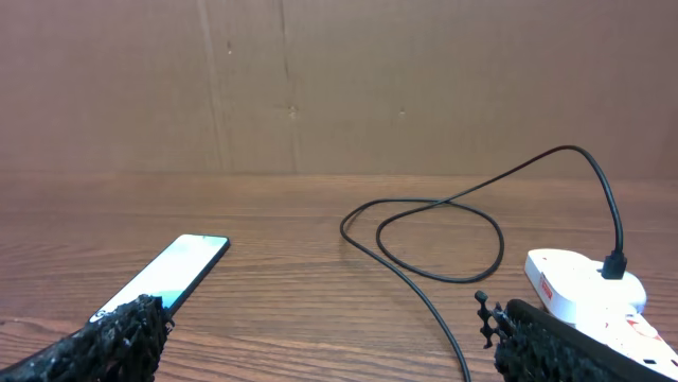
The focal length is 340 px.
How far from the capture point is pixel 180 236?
47.4 cm

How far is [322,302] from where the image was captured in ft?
1.132

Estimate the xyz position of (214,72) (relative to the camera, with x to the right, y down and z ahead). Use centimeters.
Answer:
(-21.1, -20.2, 59.5)

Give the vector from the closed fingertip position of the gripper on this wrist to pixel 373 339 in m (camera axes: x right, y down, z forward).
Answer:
(0.033, 0.097, 0.208)

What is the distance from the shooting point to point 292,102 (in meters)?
0.596

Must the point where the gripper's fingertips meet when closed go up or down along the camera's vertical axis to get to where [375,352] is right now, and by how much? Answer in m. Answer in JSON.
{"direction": "down", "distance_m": 0.103}

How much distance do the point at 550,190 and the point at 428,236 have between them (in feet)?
0.805

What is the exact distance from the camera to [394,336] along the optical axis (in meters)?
0.304

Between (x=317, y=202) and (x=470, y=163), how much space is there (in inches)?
10.87

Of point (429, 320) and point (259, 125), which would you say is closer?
point (429, 320)

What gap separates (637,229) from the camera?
0.431m

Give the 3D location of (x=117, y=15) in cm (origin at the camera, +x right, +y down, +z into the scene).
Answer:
(-37.2, -29.5, 57.9)

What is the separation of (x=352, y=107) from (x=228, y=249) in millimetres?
309

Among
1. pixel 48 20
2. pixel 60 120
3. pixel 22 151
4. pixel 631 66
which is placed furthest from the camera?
pixel 22 151

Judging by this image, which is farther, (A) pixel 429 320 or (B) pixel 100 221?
(B) pixel 100 221

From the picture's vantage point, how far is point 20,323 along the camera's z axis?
0.342 metres

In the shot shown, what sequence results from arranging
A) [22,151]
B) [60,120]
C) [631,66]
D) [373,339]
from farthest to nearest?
[22,151] → [60,120] → [631,66] → [373,339]

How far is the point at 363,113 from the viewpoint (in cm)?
58.6

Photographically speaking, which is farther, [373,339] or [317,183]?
[317,183]

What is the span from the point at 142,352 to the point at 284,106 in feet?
1.807

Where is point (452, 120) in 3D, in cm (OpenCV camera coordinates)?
(19.3, -11.4, 56.9)

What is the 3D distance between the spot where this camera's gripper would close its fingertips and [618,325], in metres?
0.278

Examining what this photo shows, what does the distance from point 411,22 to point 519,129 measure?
0.806 feet

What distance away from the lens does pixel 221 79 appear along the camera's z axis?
1.962ft

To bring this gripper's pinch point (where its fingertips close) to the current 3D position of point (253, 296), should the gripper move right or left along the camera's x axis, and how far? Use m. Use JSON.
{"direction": "left", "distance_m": 0.086}

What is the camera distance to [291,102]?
0.596 metres

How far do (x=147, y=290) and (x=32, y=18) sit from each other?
57.9 cm
